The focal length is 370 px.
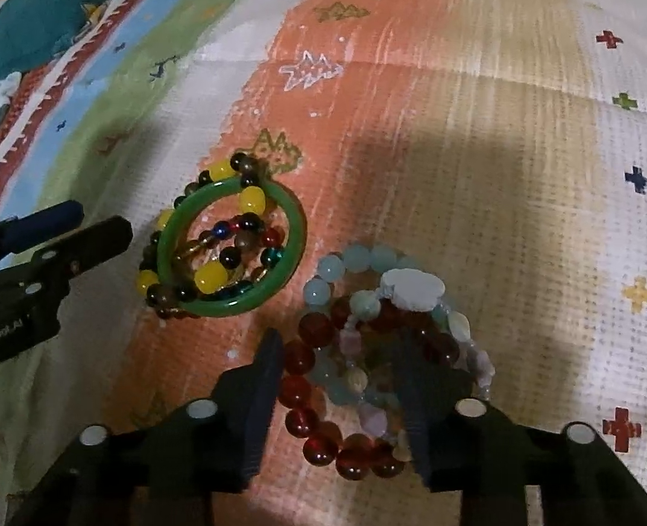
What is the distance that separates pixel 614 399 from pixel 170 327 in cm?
20.0

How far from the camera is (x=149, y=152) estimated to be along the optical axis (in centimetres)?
22.2

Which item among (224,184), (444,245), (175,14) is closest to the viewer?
(444,245)

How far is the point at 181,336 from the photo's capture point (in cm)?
16.7

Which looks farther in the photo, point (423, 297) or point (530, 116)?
point (530, 116)

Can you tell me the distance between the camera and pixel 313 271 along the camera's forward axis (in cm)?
16.0

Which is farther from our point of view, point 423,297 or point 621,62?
point 621,62

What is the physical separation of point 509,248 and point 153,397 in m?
0.18

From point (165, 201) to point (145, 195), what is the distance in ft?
0.06

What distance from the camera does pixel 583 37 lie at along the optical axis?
6.49 inches

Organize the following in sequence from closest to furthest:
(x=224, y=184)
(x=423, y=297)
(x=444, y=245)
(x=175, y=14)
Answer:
(x=423, y=297)
(x=444, y=245)
(x=224, y=184)
(x=175, y=14)

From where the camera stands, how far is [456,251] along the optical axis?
146 mm

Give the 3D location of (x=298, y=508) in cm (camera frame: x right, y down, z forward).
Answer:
(-1.1, 9.9, 12.5)

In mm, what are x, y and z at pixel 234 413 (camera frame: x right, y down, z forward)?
(-21, 34, 79)

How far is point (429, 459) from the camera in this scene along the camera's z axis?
0.07 m

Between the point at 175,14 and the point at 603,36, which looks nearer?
the point at 603,36

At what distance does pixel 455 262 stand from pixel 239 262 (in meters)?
0.09

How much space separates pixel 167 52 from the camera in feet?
0.89

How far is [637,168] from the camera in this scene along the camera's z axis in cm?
13.0

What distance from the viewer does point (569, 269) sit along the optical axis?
5.07 inches

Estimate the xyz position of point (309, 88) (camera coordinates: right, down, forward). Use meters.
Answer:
(-0.009, -0.103, 0.203)

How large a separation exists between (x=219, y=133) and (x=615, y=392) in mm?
243

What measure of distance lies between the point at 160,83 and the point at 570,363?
321 mm
